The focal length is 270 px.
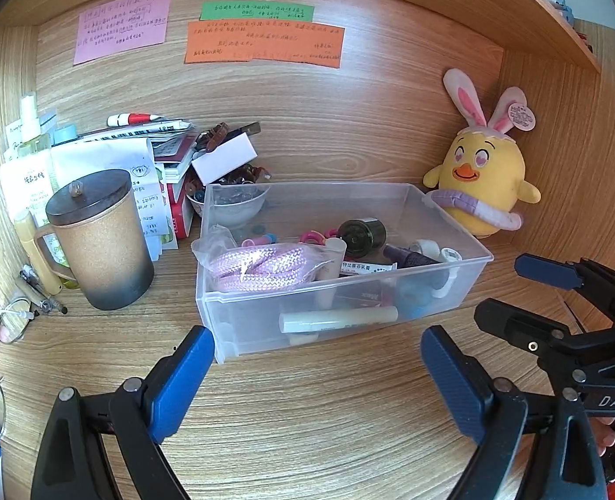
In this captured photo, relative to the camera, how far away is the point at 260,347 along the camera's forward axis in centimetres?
19.6

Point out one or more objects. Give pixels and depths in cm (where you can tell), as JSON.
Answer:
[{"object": "lidded brown mug", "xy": [99, 238], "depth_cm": 16.8}, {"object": "bagged pink cord", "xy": [257, 267]}, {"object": "clear plastic bin", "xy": [459, 238]}, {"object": "yellow plush chick", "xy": [485, 177], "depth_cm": 31.3}, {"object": "small bowl", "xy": [236, 208], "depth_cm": 29.1}, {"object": "cream tube", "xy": [340, 319], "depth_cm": 20.3}]

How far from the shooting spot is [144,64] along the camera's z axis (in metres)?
0.240

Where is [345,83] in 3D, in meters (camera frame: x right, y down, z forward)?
(0.051, -0.235, 0.327)

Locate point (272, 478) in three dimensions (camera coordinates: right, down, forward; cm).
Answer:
(-2.4, 14.4, 12.4)

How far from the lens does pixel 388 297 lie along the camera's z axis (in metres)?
0.199

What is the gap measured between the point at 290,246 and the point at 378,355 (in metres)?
0.126

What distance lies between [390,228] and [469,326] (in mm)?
176

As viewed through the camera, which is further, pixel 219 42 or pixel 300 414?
pixel 219 42

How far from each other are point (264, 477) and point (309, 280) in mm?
135

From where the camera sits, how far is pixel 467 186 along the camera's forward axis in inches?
13.17

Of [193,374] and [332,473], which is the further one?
[332,473]

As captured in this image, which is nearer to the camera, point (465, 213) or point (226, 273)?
point (226, 273)

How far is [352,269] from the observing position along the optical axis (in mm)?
263

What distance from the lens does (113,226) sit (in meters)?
0.176

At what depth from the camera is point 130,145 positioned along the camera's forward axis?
0.617 ft

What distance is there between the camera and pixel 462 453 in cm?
13.3

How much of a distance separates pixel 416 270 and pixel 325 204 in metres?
0.156
